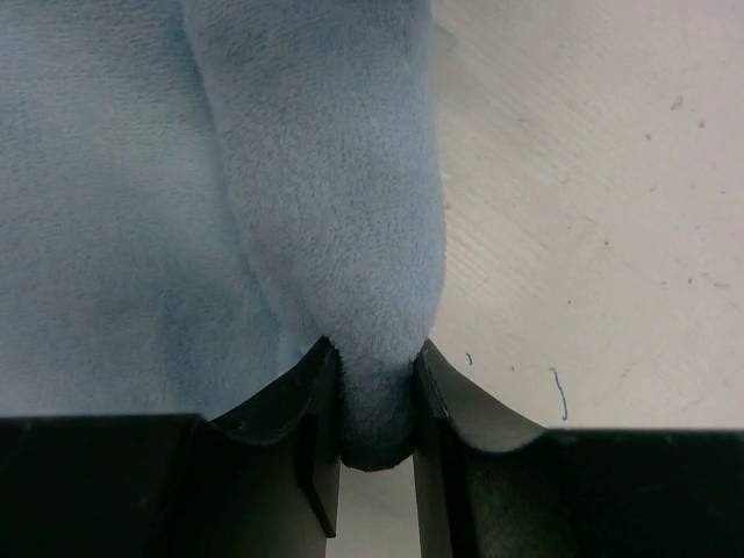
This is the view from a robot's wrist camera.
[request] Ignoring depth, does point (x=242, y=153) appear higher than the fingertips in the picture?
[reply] Yes
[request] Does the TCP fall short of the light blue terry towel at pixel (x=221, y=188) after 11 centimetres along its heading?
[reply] No
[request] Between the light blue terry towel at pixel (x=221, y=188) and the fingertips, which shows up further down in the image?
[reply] The fingertips
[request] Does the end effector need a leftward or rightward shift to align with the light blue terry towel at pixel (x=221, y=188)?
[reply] Left
